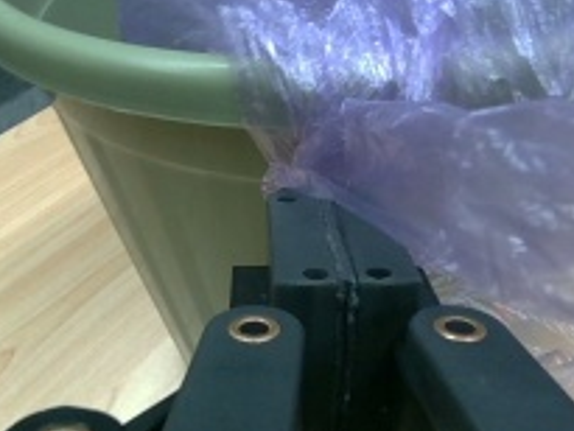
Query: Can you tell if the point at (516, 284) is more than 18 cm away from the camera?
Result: no
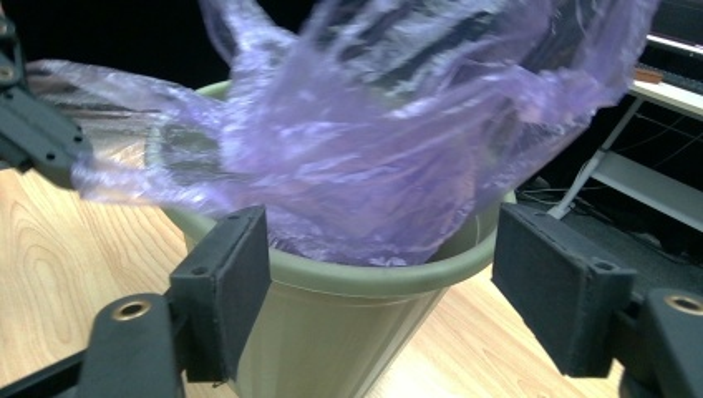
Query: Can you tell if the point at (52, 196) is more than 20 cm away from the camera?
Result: yes
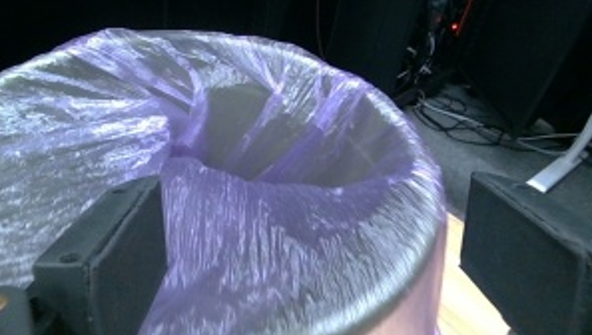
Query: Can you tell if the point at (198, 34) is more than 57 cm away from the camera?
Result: no
